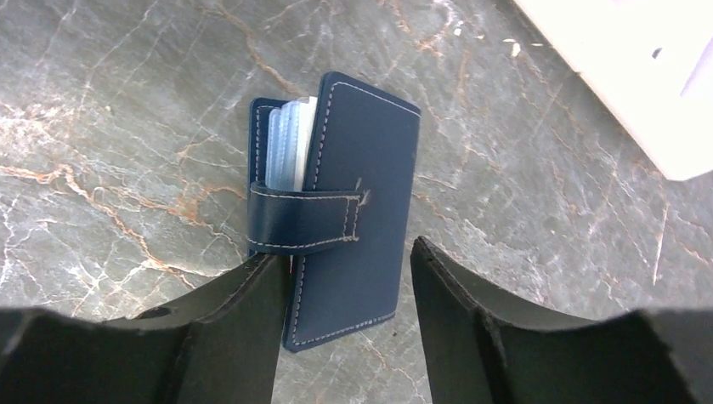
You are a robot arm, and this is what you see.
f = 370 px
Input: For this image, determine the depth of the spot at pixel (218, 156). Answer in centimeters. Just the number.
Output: 16.0
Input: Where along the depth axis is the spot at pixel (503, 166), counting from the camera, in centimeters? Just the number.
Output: 22.3
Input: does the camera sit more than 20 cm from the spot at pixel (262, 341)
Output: No.
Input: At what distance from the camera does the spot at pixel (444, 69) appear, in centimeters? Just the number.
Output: 19.7
